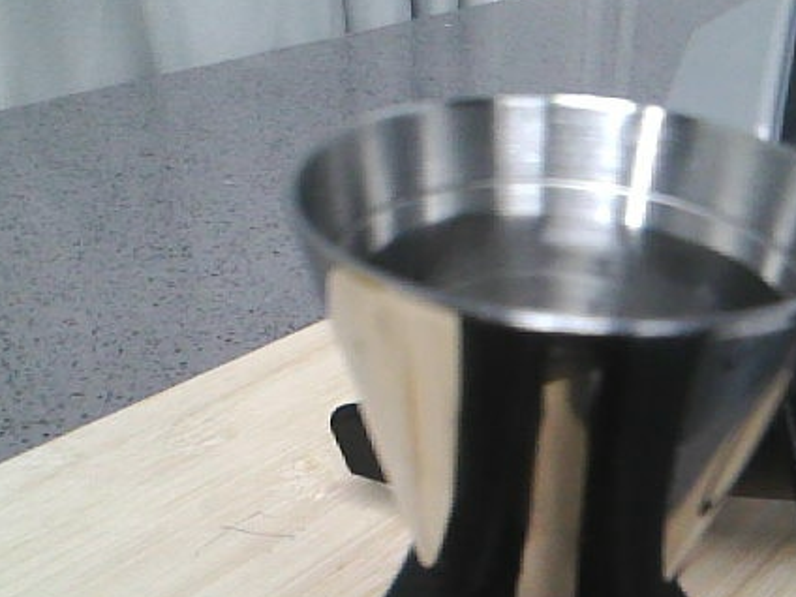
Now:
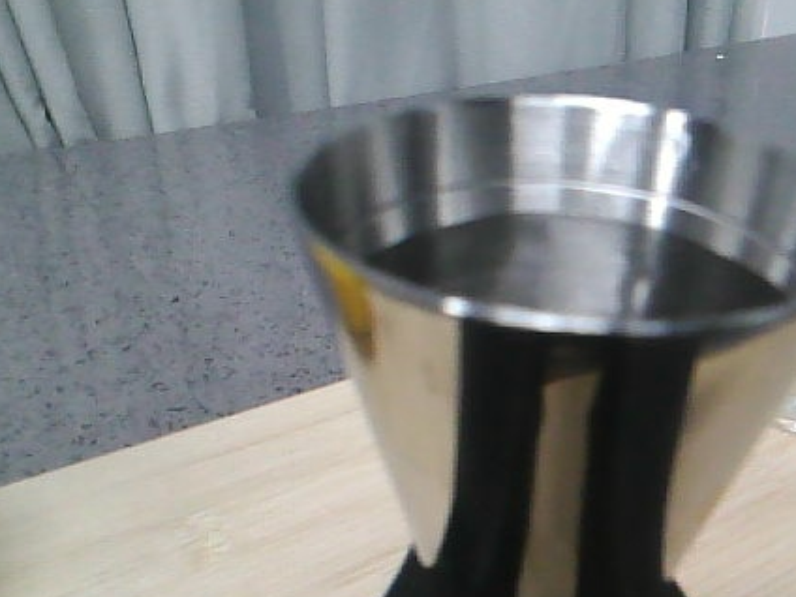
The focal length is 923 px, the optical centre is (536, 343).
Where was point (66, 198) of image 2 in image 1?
out of view
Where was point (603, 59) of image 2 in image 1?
[322, 33]
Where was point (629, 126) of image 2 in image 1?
moved
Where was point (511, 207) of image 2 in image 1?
moved
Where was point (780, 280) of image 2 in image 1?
moved
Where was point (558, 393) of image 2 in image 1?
moved
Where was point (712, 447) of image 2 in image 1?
moved
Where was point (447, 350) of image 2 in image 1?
moved
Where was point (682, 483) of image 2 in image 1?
moved
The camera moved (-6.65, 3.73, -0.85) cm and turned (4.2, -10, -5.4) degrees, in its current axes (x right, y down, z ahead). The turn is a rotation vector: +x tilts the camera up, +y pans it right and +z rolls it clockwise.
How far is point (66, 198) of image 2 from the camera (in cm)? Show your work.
Match in image 1: out of view, so can't triangulate
Estimated depth ≈ 45.0 cm
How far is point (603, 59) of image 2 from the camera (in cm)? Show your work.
Match in image 1: (322, 33)
Lens distortion: small
Corrected for the turn = (322, 33) rotated by (-4.2, 10, 5.4) degrees = (515, 102)
Shift in x = 515 - 603 = -88 px
Pixels from centre = 515 - 536 = -21 px
Depth = (focal length · move right - pixels from centre · move ahead) / shift = (923 · (-6.65) - (-21) · (-0.85)) / (-88) = (-6137.95 - 17.85) / (-88) = -6155.8 / (-88) = 70.0 cm
